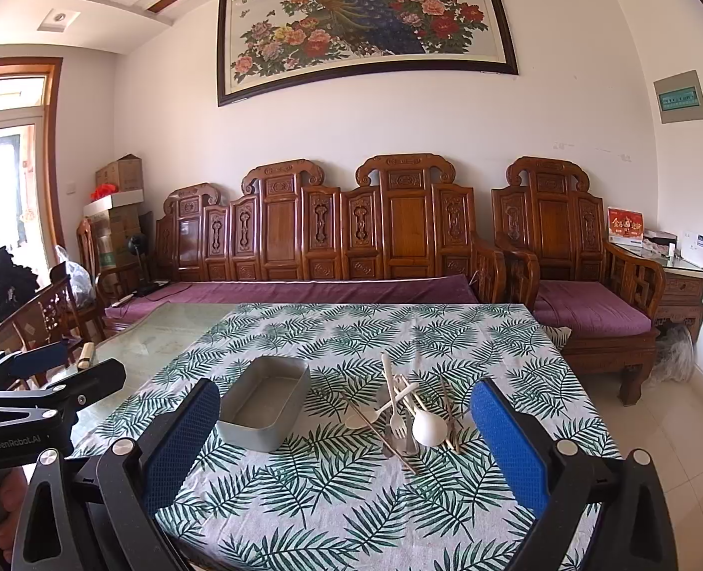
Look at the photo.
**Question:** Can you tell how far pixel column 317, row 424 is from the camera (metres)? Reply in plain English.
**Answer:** Approximately 0.48 meters.

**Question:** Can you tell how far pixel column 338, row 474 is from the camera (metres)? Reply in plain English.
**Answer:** Approximately 0.38 meters.

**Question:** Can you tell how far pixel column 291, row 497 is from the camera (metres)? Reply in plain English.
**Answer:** Approximately 0.34 meters.

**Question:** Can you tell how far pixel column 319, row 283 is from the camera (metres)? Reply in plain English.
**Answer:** Approximately 1.58 meters.

